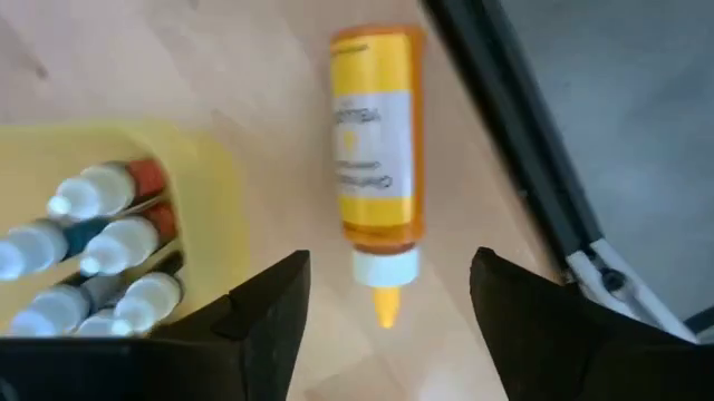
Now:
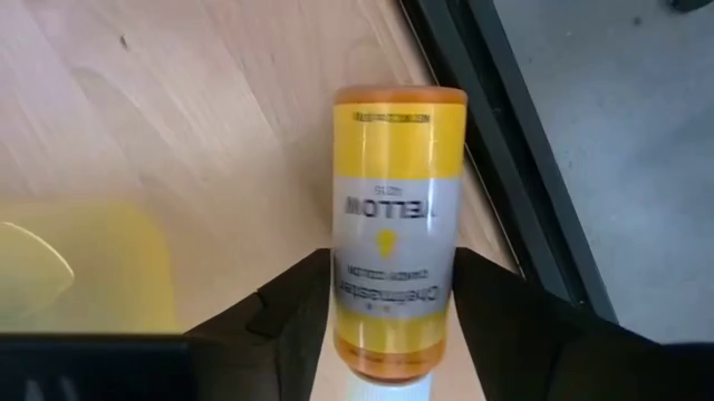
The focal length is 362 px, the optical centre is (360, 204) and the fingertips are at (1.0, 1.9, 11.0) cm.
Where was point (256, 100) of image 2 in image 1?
[301, 46]
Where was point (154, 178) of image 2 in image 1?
[219, 112]
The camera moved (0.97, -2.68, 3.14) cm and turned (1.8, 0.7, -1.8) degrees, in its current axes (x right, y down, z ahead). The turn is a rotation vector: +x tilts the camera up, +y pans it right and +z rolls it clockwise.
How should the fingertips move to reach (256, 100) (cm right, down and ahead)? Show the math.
In image 1: (301, 46)
Lens distortion: small
Corrected for the turn = (301, 46) rotated by (-1.8, -0.7, 1.8) degrees = (302, 57)
Disparity in x = 302 - 256 = 46 px
Pixels from centre = 302 - 360 = -58 px
Depth = (focal length * move right - pixels from centre * move ahead) / disparity = (362 * 0.97 - (-58) * 3.14) / 46 = (351.14 - (-182.12)) / 46 = 533.26 / 46 = 11.6 cm
Right of the camera = (x - centre x) * depth / focal length = (256 - 360) * 11.6 / 362 = -3.3 cm
Down from the camera = (y - centre y) * depth / focal length = (100 - 204) * 11.6 / 362 = -3.3 cm
From the fingertips = (right, down, depth) - fingertips = (-3.3, -3.3, 11.6) - (1.0, 1.9, 11.0) = (-4.3, -5.2, 0.6) cm
Would closing now pinch that exact spot? no
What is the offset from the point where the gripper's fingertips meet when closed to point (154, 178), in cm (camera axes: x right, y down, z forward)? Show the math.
In image 1: (219, 112)
Lens distortion: small
Corrected for the turn = (219, 112) rotated by (-1.8, -0.7, 1.8) degrees = (218, 119)
Disparity in x = 218 - 154 = 64 px
Pixels from centre = 218 - 360 = -142 px
Depth = (focal length * move right - pixels from centre * move ahead) / disparity = (362 * 0.97 - (-142) * 3.14) / 64 = (351.14 - (-445.88)) / 64 = 797.02 / 64 = 12.5 cm
Right of the camera = (x - centre x) * depth / focal length = (154 - 360) * 12.5 / 362 = -7.1 cm
Down from the camera = (y - centre y) * depth / focal length = (178 - 204) * 12.5 / 362 = -0.9 cm
From the fingertips = (right, down, depth) - fingertips = (-7.1, -0.9, 12.5) - (1.0, 1.9, 11.0) = (-8.1, -2.8, 1.5) cm
Would closing now pinch that exact spot? no
